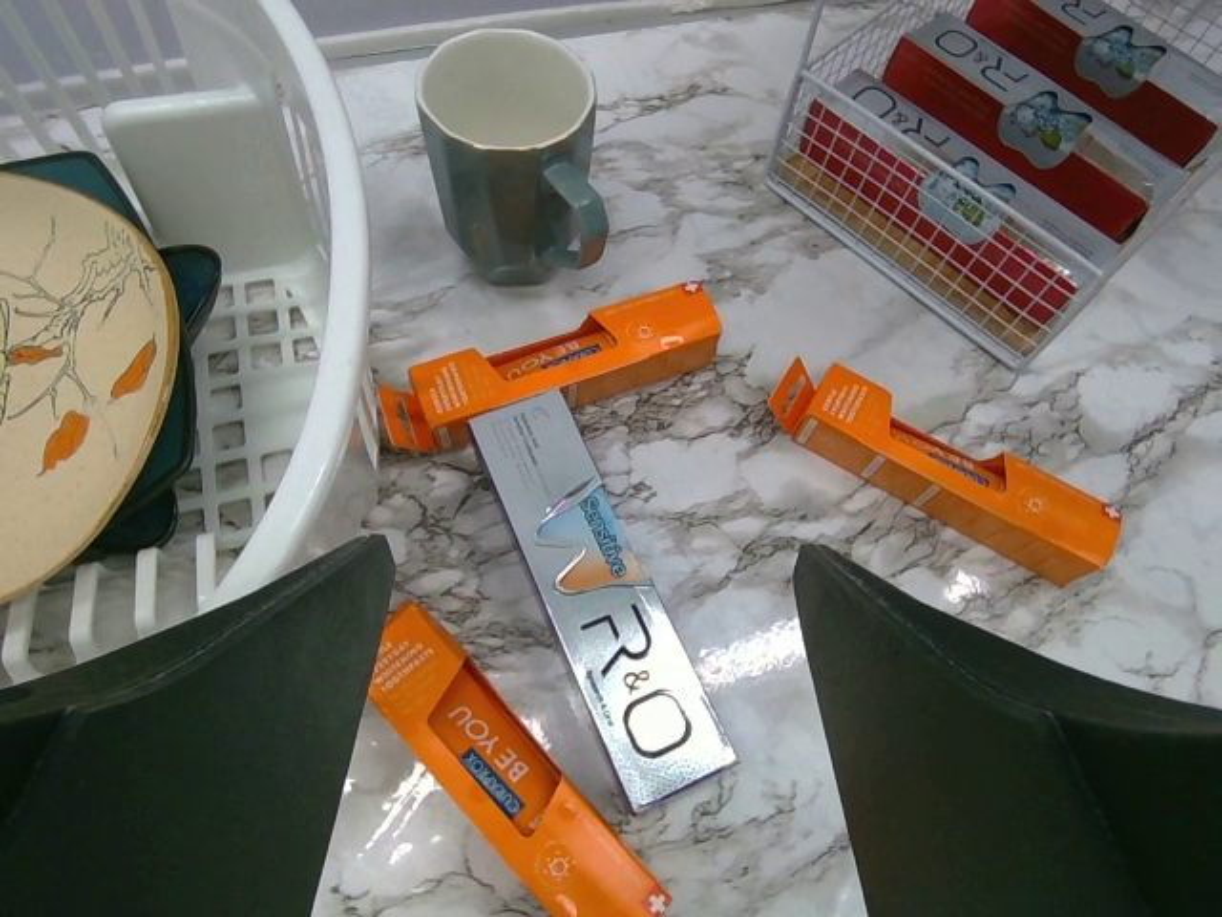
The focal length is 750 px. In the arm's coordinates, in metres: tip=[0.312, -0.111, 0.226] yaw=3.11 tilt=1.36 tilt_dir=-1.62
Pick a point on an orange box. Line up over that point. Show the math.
Orange box: pixel (1007, 505)
Where the gripper would land: (570, 725)
Offset right in the picture ~ 0.207 m
Offset up in the picture ~ 0.097 m
Picture right, in the arm's axes = (cos(yaw), sin(yaw)) = (cos(3.11), sin(3.11)) = (-1.000, 0.032)
Picture up, in the arm's axes = (-sin(yaw), cos(yaw)) = (-0.032, -1.000)
Move = offset right * picture right + offset up * picture up = 0.207 * (-1.000, 0.032) + 0.097 * (-0.032, -1.000) = (-0.210, -0.090) m
Target = tip + move = (0.312, -0.111) + (-0.210, -0.090) = (0.102, -0.201) m
Distance to move = sqrt((-0.210)**2 + (-0.090)**2) = 0.228 m
Lined up before the move (within 0.02 m)? 0.228 >= 0.02, so no
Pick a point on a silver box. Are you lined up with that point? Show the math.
Silver box: pixel (663, 736)
Where the gripper would land: (570, 725)
Offset right in the picture ~ 0.036 m
Offset up in the picture ~ -0.010 m
Picture right, in the arm's axes = (cos(yaw), sin(yaw)) = (cos(3.11), sin(3.11)) = (-1.000, 0.032)
Picture up, in the arm's axes = (-sin(yaw), cos(yaw)) = (-0.032, -1.000)
Move = offset right * picture right + offset up * picture up = 0.036 * (-1.000, 0.032) + (-0.010) * (-0.032, -1.000) = (-0.036, 0.011) m
Target = tip + move = (0.312, -0.111) + (-0.036, 0.011) = (0.276, -0.100) m
Distance to move = sqrt((-0.036)**2 + 0.011**2) = 0.038 m
Lined up (within 0.02 m)? 0.038 >= 0.02, so no
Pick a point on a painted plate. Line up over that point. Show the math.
Painted plate: pixel (86, 295)
Where the gripper would land: (570, 725)
Offset right in the picture ~ -0.215 m
Offset up in the picture ~ 0.164 m
Picture right, in the arm's axes = (cos(yaw), sin(yaw)) = (cos(3.11), sin(3.11)) = (-1.000, 0.032)
Picture up, in the arm's axes = (-sin(yaw), cos(yaw)) = (-0.032, -1.000)
Move = offset right * picture right + offset up * picture up = -0.215 * (-1.000, 0.032) + 0.164 * (-0.032, -1.000) = (0.210, -0.171) m
Target = tip + move = (0.312, -0.111) + (0.210, -0.171) = (0.522, -0.282) m
Distance to move = sqrt(0.210**2 + (-0.171)**2) = 0.271 m
Lined up before the move (within 0.02 m)? 0.271 >= 0.02, so no
